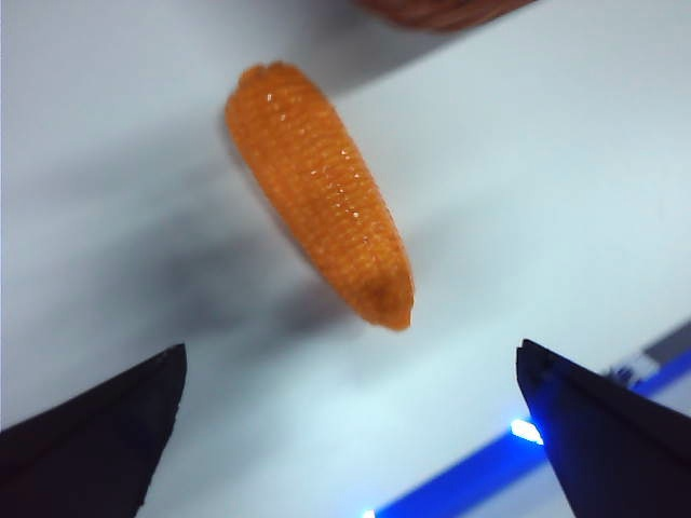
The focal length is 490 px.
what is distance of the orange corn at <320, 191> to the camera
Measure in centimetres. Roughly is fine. 21 cm
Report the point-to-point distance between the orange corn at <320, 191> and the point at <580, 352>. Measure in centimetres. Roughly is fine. 17 cm
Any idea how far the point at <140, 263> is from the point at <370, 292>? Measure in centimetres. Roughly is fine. 12 cm
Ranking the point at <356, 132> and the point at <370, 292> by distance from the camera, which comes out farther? the point at <356, 132>
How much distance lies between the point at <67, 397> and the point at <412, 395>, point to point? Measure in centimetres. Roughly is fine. 17 cm
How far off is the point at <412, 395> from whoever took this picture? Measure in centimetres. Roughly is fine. 26 cm
